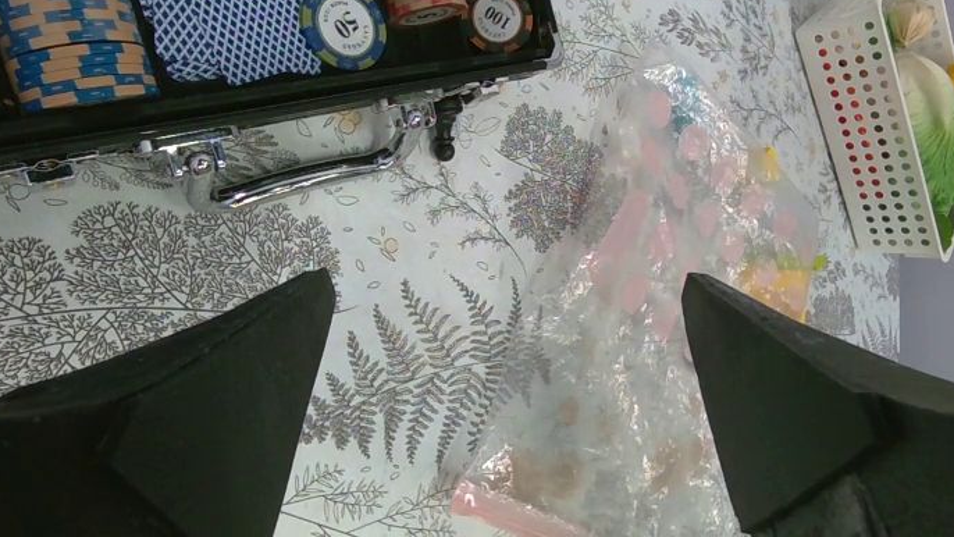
Forward gap along the approach axis between gripper tips and the chip at <344, 28>? Roughly is fine.
=> about 0.14 meters
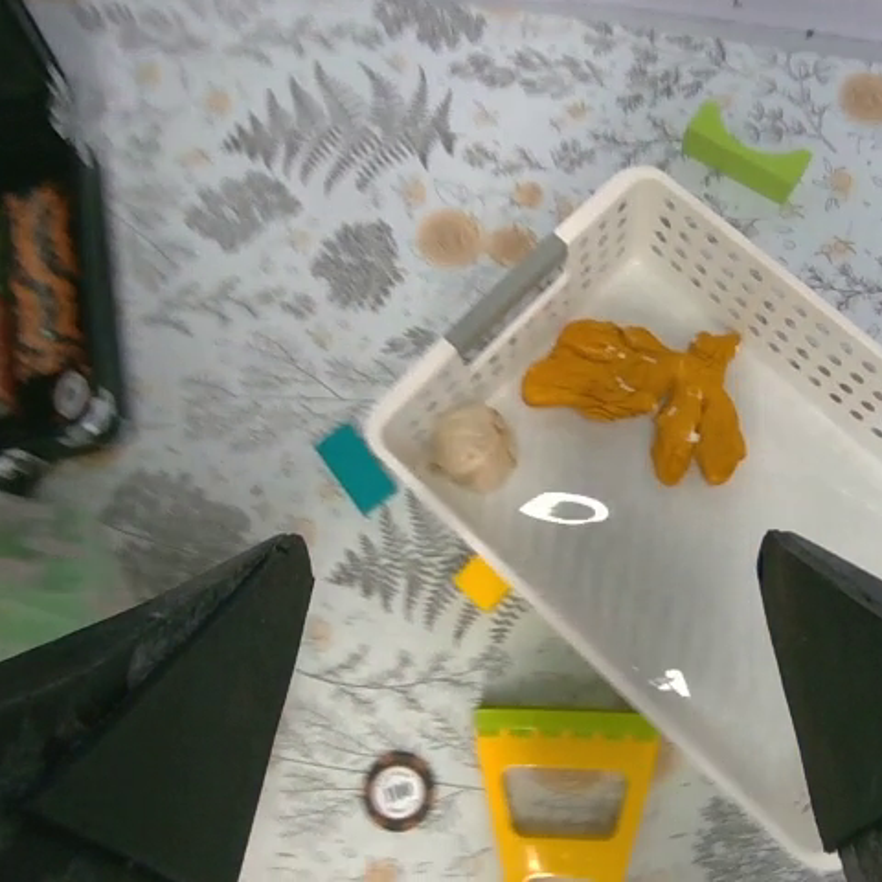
Forward gap along the approach axis between gripper tips and the white lattice plastic basket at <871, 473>? Roughly is fine.
=> about 0.20 meters
